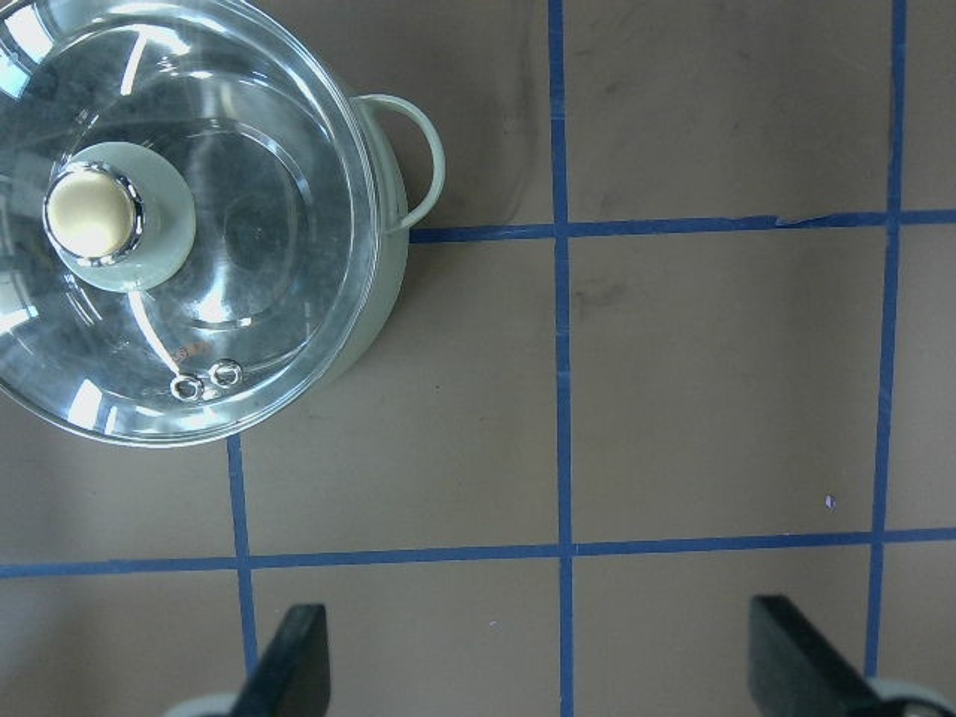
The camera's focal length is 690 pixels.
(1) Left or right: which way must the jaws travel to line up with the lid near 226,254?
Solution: Left.
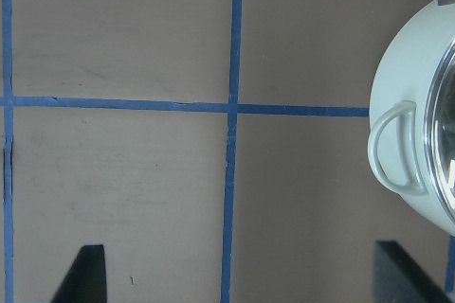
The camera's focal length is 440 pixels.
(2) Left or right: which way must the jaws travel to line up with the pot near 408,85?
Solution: Right.
